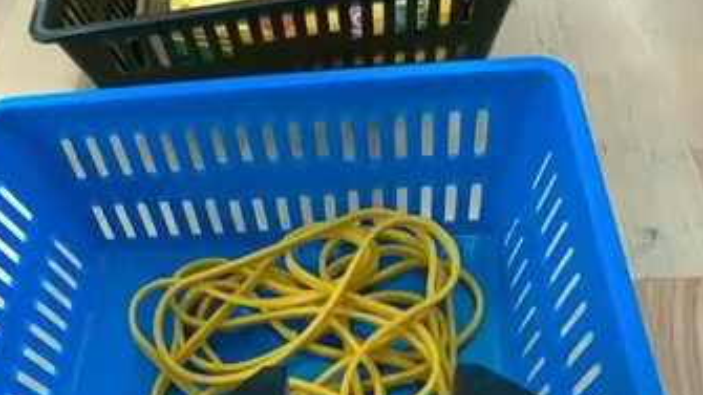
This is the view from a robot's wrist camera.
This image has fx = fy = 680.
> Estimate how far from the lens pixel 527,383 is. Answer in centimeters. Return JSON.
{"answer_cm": 17.0}
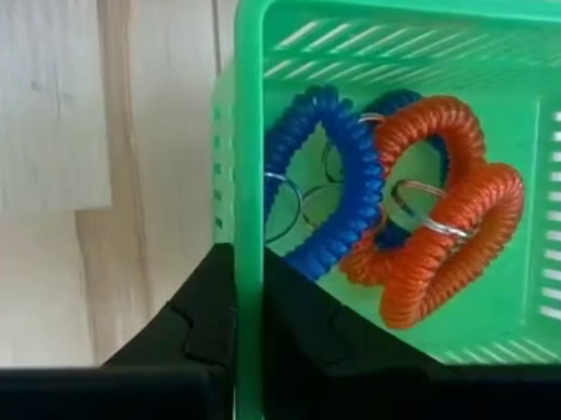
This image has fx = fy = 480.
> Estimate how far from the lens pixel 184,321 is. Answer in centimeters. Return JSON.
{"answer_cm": 7.0}
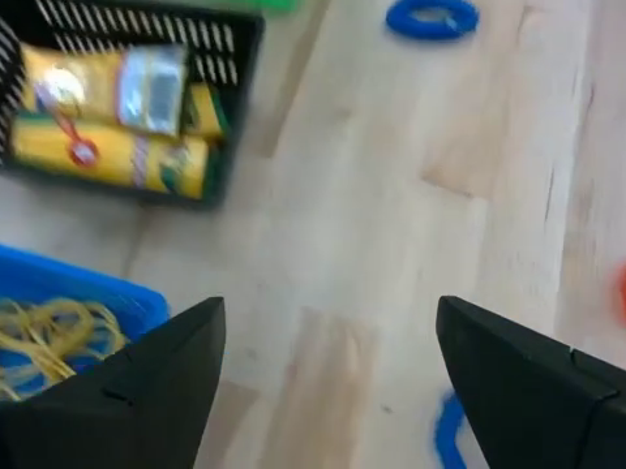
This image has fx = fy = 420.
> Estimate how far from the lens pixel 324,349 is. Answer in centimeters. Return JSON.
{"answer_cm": 22.4}
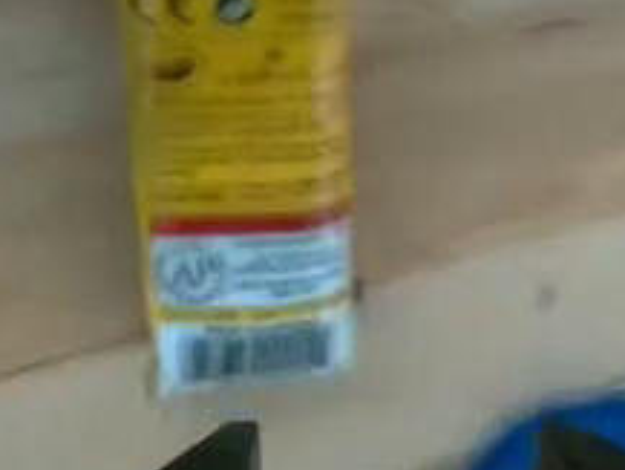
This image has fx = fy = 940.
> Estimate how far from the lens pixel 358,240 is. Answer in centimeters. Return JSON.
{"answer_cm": 16.8}
